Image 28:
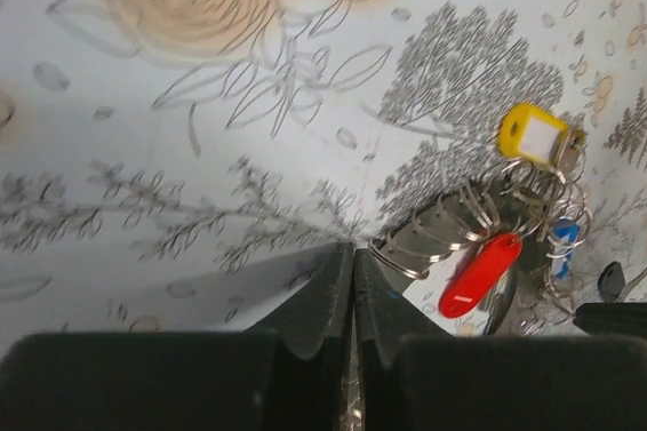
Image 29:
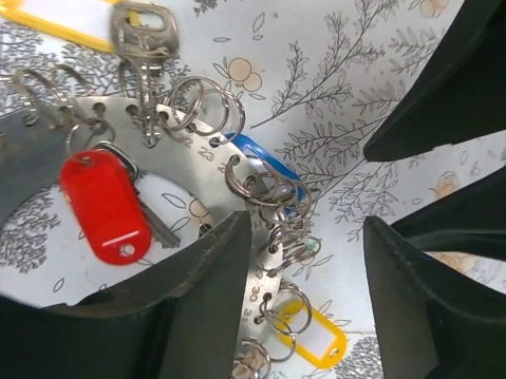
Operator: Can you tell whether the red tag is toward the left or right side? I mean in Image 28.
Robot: right
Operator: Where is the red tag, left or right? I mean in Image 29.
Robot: left
